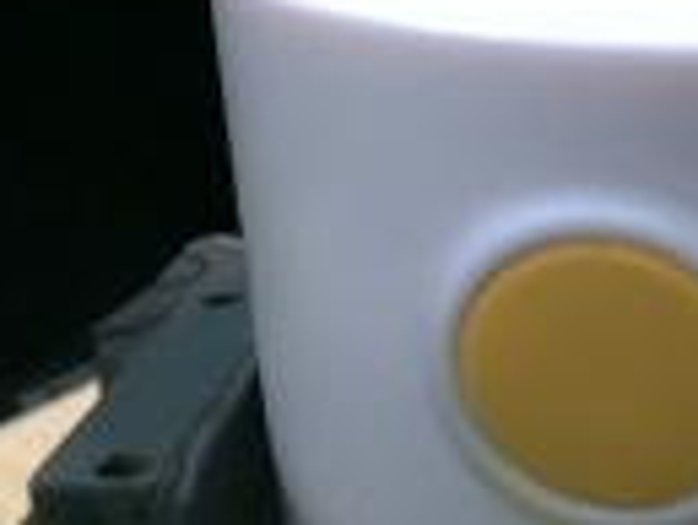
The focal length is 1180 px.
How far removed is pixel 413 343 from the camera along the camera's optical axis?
63 millimetres

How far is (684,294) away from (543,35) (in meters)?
0.014

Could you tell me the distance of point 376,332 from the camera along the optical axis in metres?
0.065

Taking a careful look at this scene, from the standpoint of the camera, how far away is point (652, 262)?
5.5 cm

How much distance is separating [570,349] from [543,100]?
1.3cm

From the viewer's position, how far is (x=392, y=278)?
0.063 meters

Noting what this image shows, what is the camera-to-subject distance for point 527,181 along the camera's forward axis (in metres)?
0.056

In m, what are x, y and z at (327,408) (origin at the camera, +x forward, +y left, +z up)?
(0.071, 0.001, -0.009)

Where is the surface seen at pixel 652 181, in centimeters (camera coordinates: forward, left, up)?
(5.3, -1.4, 0.4)

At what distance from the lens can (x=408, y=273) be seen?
0.062 meters

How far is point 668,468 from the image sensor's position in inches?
2.32

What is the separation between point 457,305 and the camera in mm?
60

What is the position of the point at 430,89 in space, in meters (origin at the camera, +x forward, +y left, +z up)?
(0.057, -0.004, 0.008)

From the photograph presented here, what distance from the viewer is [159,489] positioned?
0.242 feet
